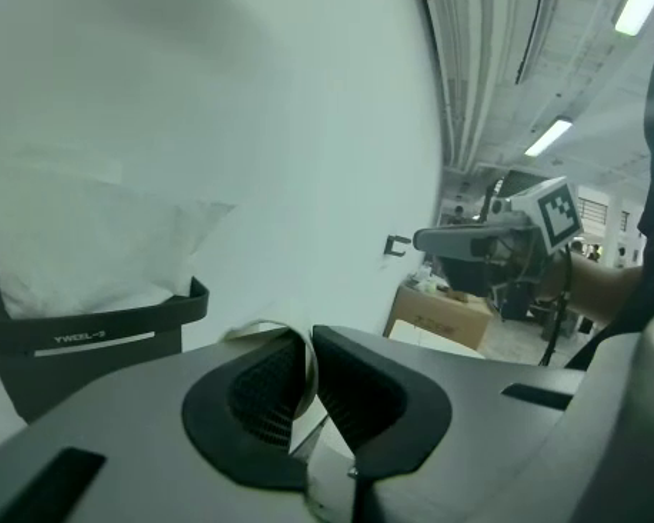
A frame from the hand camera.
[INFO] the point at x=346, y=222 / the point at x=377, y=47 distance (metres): 0.567
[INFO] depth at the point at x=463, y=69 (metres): 1.504
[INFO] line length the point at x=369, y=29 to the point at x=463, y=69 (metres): 2.134
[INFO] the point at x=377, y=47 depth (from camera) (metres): 0.469
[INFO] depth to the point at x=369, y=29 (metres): 0.397
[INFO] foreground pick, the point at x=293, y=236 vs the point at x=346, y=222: point at x=293, y=236
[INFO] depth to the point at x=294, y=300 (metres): 0.474
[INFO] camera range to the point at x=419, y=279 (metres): 2.236
